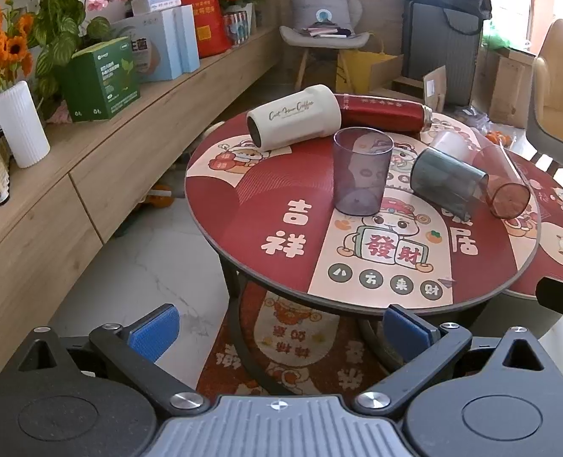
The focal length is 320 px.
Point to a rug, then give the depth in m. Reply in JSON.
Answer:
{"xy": [294, 351], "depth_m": 0.692}

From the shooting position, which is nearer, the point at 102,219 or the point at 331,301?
the point at 331,301

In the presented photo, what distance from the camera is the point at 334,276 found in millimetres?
311

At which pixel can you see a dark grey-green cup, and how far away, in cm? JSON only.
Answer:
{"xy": [446, 180], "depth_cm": 34.5}

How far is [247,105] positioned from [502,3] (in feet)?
5.948

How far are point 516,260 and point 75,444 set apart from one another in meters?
0.421

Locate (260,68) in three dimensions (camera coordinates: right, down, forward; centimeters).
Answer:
(-11.2, -85.4, 154.6)

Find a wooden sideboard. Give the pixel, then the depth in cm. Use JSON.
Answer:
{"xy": [72, 181], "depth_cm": 57.2}

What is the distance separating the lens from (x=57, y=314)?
79.2cm

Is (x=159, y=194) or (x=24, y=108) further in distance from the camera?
(x=159, y=194)

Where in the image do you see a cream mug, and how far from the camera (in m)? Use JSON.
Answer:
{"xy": [294, 116], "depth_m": 0.461}

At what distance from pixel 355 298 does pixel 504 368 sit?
0.231 metres

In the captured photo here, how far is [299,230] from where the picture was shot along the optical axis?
1.187 ft

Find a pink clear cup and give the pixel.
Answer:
(502, 183)

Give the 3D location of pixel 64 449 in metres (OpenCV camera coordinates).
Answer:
(-0.039, 0.040, 0.036)

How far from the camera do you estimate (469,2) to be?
1172 mm

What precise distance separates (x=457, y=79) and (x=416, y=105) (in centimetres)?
143.2

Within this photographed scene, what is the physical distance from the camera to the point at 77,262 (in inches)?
24.45

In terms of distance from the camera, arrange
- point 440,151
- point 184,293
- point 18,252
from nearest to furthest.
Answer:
point 440,151 < point 18,252 < point 184,293

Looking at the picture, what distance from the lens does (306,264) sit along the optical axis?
324mm

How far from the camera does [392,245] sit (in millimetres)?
338

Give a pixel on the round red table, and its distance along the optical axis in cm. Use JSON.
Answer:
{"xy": [267, 216], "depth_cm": 38.4}

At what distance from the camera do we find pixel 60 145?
61.6cm
